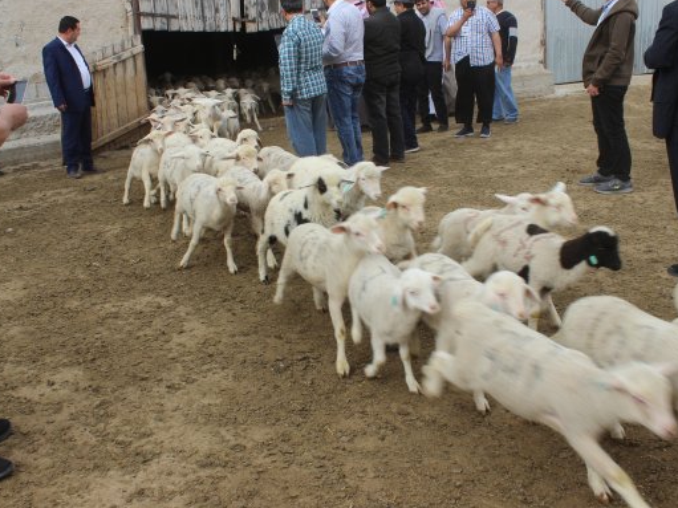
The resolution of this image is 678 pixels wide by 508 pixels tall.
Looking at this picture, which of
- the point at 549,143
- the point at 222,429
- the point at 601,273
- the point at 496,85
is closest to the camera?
the point at 222,429

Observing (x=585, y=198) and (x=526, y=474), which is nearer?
(x=526, y=474)

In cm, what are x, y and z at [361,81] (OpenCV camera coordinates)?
(30, -232, 942)

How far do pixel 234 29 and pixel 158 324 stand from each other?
1011 centimetres

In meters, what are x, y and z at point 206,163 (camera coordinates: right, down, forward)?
(-1.47, -1.00, 7.79)

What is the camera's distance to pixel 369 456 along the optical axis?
3702mm

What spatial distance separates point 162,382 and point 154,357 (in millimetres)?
407

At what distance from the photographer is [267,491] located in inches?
137

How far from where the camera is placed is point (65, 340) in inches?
209

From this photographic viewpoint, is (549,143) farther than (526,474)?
Yes

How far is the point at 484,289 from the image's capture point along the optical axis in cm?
393

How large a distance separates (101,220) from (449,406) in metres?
5.73

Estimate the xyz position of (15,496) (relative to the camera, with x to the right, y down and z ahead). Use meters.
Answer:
(-1.62, 1.22, 3.54)

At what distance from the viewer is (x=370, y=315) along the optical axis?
14.1 ft

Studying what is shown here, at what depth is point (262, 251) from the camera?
6.23 m

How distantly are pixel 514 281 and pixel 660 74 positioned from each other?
2.70 meters

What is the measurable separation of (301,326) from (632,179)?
5.31 metres

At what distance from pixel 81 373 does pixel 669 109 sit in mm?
4711

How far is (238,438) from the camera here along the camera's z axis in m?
3.94

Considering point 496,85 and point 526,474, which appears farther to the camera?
point 496,85

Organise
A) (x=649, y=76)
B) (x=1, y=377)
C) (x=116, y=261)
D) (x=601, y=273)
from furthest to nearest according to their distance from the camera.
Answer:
(x=649, y=76)
(x=116, y=261)
(x=601, y=273)
(x=1, y=377)

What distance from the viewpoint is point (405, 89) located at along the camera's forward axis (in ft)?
36.0

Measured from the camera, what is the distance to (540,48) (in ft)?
52.4
